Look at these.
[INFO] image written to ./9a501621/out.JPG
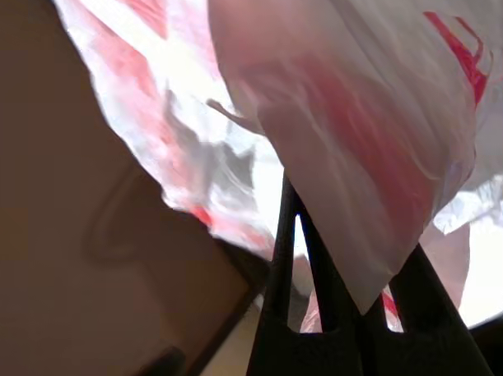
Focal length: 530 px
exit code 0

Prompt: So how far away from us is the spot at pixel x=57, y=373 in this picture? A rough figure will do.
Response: approximately 28 in

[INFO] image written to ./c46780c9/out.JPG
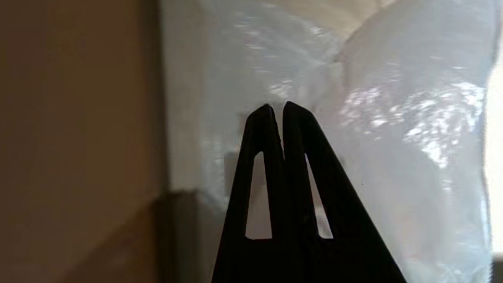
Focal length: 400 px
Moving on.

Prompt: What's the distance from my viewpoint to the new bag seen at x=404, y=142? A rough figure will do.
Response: approximately 19 in

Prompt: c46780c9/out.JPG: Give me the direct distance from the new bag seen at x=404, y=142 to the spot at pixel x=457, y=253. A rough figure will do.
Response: approximately 6 in

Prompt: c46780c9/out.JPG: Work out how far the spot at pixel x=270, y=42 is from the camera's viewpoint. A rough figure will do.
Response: approximately 21 in

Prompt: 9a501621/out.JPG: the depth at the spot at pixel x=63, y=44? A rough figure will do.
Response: approximately 31 in

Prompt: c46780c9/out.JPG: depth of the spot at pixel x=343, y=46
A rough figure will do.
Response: approximately 20 in

